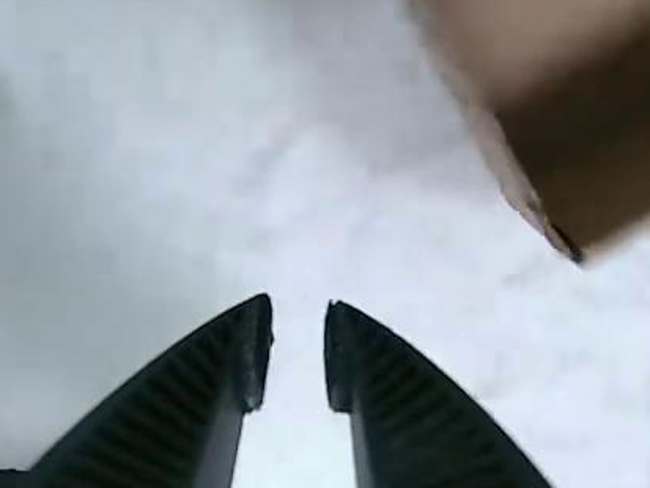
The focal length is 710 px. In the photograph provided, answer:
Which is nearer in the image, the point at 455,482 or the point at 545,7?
the point at 455,482

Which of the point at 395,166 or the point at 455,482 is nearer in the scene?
the point at 455,482

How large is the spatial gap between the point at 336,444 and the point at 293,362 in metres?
0.032

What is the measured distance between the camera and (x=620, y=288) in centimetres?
21.7

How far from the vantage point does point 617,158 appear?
19.5 centimetres

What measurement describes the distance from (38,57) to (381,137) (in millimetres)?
97

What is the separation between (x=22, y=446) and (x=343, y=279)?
0.119 metres

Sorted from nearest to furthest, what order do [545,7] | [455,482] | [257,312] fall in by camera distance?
1. [455,482]
2. [257,312]
3. [545,7]

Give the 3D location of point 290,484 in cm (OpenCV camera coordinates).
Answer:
(-1.1, 7.9, 23.5)

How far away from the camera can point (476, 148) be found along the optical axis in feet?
0.672

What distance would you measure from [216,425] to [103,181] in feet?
0.396

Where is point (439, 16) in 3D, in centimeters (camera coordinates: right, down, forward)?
(3.2, -6.3, 19.6)

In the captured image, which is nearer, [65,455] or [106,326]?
[65,455]

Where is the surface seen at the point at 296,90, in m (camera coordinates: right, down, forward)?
(-0.008, -0.043, 0.200)

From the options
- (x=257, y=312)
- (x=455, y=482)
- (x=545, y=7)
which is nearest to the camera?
(x=455, y=482)

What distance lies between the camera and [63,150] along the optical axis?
0.204m

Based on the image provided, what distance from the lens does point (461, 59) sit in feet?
0.655

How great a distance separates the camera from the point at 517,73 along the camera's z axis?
20.2cm

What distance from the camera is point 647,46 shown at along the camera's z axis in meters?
0.201

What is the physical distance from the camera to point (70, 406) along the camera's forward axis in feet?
0.747

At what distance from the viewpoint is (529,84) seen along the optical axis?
0.203 m

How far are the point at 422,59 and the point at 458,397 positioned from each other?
0.396ft
